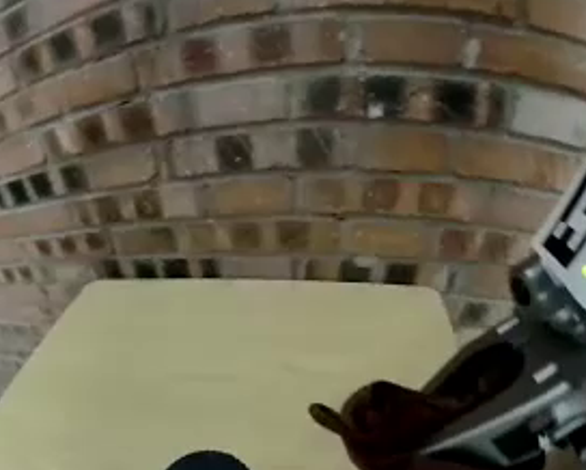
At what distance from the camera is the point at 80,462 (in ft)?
0.760

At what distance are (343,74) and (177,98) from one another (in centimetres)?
19.6

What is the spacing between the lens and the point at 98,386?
324 millimetres

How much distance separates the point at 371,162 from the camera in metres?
0.428

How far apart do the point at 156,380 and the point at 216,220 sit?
247 millimetres

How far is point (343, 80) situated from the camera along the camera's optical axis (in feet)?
1.266

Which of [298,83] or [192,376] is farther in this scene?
[298,83]

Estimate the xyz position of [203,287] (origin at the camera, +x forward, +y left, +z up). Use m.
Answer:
(0.509, 0.142, -0.081)

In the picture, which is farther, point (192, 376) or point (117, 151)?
point (117, 151)

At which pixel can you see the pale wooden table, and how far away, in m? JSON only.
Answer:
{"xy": [227, 356], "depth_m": 0.376}

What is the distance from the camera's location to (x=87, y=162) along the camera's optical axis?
17.59 inches

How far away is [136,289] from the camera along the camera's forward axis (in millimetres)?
512

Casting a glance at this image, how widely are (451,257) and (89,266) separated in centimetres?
61.0

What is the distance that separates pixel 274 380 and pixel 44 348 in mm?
367

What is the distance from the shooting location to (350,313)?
44.9 cm

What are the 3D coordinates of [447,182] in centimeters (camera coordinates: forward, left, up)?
(42.9, -19.3, 7.3)

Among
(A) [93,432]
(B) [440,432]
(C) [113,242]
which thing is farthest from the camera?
(C) [113,242]

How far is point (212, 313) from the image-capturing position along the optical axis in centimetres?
45.1

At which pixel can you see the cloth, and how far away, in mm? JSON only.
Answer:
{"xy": [408, 445], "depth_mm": 145}
